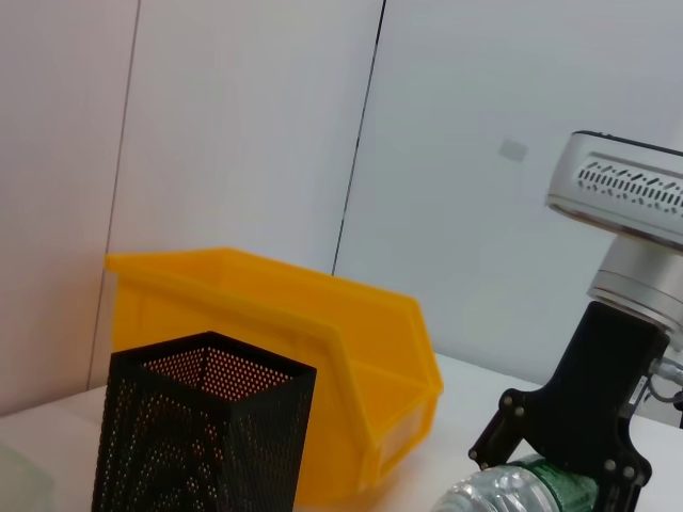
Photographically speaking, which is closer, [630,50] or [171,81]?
[171,81]

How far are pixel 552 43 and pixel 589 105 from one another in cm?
8.3

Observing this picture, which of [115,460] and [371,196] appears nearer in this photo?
[115,460]

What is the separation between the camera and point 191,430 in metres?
0.275

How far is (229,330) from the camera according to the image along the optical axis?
0.408m

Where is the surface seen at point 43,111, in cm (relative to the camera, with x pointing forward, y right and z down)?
(43.4, -19.3, -9.8)

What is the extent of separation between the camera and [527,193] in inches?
30.06

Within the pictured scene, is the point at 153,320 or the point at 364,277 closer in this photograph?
the point at 153,320

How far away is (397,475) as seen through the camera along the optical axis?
46.9 centimetres

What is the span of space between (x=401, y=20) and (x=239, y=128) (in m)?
0.310

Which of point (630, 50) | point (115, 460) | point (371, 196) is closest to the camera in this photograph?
point (115, 460)

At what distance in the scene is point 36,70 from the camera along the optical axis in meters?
0.424

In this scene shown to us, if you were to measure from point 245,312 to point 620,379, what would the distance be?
8.23 inches

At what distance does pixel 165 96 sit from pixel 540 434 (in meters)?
0.382

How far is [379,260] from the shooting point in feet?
2.774

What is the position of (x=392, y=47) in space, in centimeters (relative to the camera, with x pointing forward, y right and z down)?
(82.0, 7.3, -26.5)

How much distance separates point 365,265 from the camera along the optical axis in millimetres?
854

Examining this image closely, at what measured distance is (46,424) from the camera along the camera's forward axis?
0.454m

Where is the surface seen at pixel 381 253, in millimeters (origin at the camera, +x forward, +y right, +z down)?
(843, 61, -7)

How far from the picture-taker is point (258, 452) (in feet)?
0.952

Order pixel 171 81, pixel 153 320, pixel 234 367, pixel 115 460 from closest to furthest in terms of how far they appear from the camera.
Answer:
pixel 115 460, pixel 234 367, pixel 153 320, pixel 171 81

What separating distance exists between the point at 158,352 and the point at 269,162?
38.6cm

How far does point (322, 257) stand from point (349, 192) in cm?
9.4
